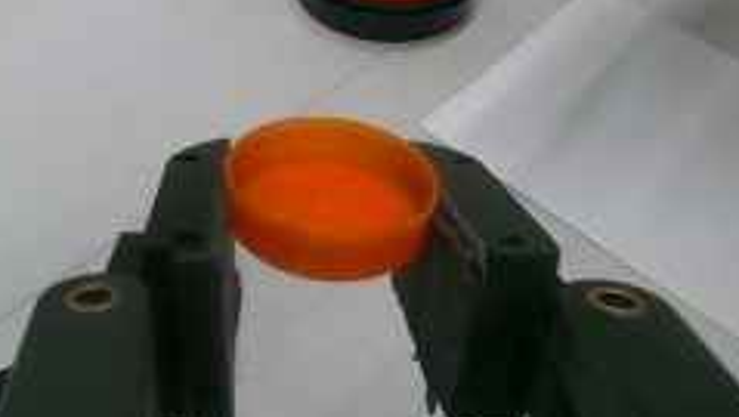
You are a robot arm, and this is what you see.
Q: How far back from the lens is the point at <32, 261>?
A: 17.2 cm
Q: In this image, is the point at <446, 60> over 11 cm away from the camera?
A: Yes
Q: what's the real distance the point at <32, 261> to the point at <310, 7>
A: 13.7 cm
Q: Please report the distance between the lens and the point at <310, 7>.
A: 25.2 cm
Q: Give me the range from the camera to the point at <326, 41>.
A: 24.7 cm
Q: Report the depth value at the point at <731, 91>.
A: 25.3 cm
